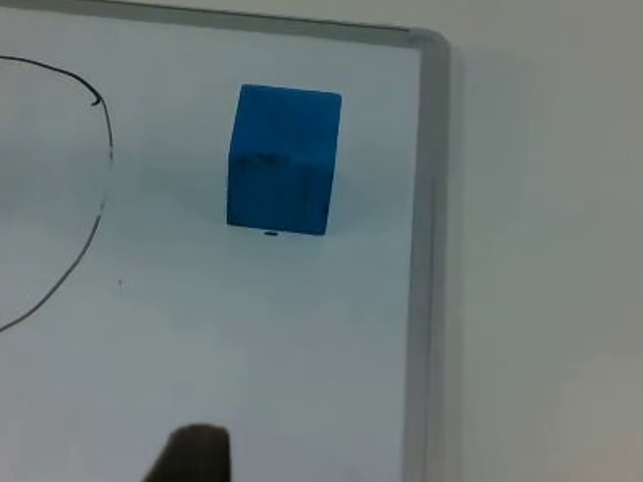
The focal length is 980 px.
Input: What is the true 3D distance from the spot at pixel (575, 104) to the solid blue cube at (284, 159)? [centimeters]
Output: Estimated: 19.8 centimetres.
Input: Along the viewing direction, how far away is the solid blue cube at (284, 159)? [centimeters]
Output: Maybe 44.4 centimetres.
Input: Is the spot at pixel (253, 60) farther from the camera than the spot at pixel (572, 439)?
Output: Yes.
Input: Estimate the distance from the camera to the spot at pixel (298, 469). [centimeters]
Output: It's 40.1 centimetres away.
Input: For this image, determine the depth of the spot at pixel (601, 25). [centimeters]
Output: Roughly 60.4 centimetres.
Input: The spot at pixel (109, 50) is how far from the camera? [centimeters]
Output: Roughly 56.2 centimetres.
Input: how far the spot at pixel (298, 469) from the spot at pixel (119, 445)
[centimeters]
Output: Estimated: 7.4 centimetres.
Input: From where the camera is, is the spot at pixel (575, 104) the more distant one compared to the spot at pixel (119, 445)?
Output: Yes.
